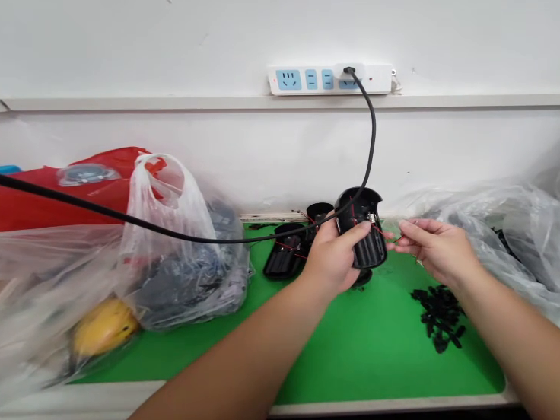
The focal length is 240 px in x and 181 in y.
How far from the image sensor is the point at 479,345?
266mm

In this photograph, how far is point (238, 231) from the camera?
50.3cm

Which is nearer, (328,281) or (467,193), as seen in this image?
(328,281)

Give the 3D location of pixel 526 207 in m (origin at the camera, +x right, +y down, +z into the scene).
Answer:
(0.443, 0.003, 0.328)

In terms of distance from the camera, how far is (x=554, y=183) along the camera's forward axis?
0.331 metres

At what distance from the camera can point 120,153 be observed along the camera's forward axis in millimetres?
536

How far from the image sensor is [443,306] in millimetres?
318

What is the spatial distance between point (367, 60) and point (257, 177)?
1.158 feet

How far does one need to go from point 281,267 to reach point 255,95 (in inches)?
14.58

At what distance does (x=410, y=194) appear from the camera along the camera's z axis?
470 millimetres

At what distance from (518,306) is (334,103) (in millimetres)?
427

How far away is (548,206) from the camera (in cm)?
28.1

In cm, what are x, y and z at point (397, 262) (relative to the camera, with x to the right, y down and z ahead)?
(20.9, 12.7, 40.9)

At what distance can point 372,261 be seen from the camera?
306mm

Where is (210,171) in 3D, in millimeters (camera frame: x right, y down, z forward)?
(-130, -108, 555)

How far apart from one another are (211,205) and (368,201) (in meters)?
0.302

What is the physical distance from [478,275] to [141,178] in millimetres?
438

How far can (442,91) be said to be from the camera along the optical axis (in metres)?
0.299

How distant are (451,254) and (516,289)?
0.315 ft
